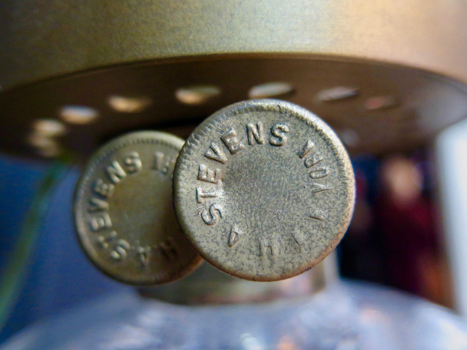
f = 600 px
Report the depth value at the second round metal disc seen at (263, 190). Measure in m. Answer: 0.056
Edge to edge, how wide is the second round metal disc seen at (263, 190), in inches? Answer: 0.7
